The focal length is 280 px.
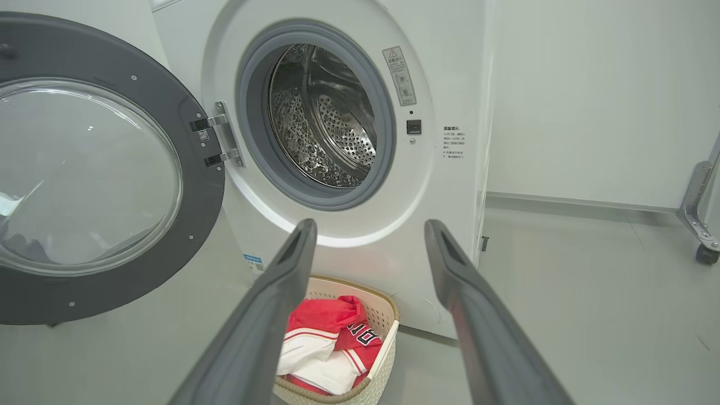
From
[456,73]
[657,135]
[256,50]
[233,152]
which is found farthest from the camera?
[657,135]

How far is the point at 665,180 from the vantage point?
30.38 inches

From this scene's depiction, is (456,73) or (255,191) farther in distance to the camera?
(255,191)

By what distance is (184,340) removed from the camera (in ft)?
2.351

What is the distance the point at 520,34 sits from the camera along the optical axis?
768mm

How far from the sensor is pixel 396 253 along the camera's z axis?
53.1 centimetres

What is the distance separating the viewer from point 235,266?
0.995 m

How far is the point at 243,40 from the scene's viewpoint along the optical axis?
462mm

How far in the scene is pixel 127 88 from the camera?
43.4cm

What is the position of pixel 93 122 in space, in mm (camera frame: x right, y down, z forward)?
(-397, -153, 391)

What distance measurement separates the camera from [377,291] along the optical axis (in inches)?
23.01

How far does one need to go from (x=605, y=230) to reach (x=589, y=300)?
376mm

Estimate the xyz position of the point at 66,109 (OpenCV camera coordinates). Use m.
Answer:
(-0.415, -0.164, 0.365)

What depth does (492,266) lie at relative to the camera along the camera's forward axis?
0.808 meters

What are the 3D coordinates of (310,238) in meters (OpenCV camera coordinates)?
(-0.018, 0.005, 0.100)

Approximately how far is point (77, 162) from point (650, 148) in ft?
4.352

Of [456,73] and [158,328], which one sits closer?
[456,73]

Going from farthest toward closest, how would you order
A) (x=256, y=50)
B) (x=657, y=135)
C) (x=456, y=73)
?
(x=657, y=135) → (x=256, y=50) → (x=456, y=73)

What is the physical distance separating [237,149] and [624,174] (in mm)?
1108

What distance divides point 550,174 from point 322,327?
0.885m

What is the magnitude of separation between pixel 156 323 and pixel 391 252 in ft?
2.423

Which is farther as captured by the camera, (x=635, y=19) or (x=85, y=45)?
(x=635, y=19)

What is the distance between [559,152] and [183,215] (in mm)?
1069
